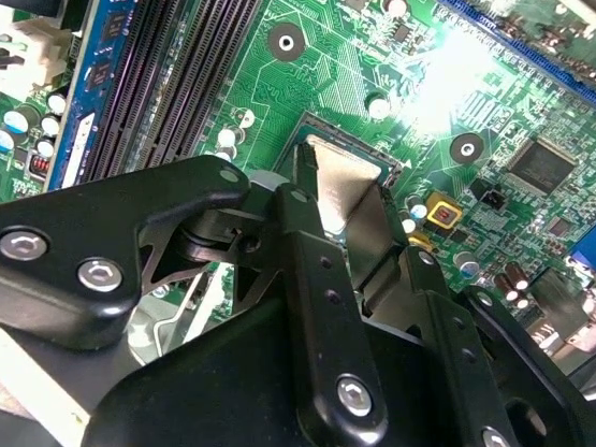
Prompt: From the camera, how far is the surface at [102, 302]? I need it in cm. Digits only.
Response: 6.3

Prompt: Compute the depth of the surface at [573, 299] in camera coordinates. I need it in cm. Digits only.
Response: 16.4

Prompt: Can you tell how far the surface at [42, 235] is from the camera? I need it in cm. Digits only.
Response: 6.8

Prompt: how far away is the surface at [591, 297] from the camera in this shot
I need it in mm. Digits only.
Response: 169

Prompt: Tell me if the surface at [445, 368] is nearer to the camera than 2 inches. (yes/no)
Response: no

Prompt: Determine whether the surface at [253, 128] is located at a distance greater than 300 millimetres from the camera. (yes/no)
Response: no

